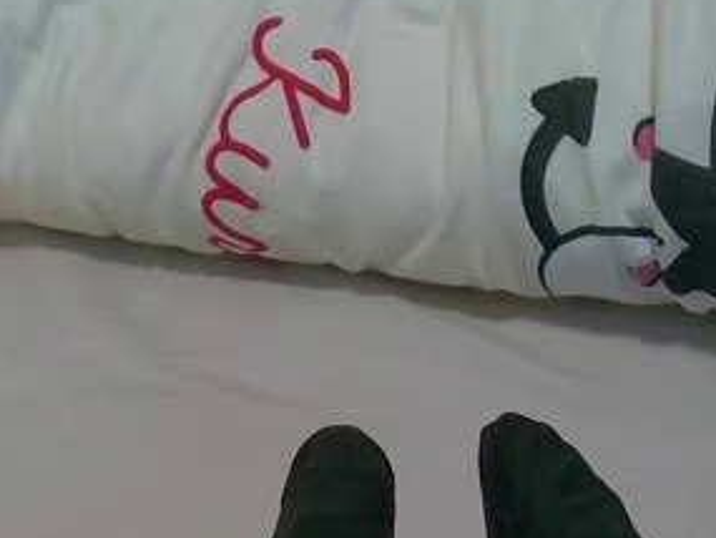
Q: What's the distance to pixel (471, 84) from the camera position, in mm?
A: It's about 293 millimeters away.
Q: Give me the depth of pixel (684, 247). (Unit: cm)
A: Estimated at 27.0 centimeters.
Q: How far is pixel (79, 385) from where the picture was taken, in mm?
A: Its depth is about 317 millimeters.
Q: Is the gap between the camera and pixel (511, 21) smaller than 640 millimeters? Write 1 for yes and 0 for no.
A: 1
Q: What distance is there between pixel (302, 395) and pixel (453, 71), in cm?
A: Just about 10.2 centimeters.
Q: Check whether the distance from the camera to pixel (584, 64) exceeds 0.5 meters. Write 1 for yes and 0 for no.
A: 0
